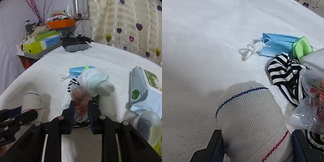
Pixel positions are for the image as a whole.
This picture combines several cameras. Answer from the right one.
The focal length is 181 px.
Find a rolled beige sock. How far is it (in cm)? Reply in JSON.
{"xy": [257, 134], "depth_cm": 10.1}
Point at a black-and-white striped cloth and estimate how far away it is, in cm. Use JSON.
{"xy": [283, 72], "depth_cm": 21.3}
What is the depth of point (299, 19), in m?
0.419
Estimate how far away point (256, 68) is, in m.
0.225
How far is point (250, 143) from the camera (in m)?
0.100
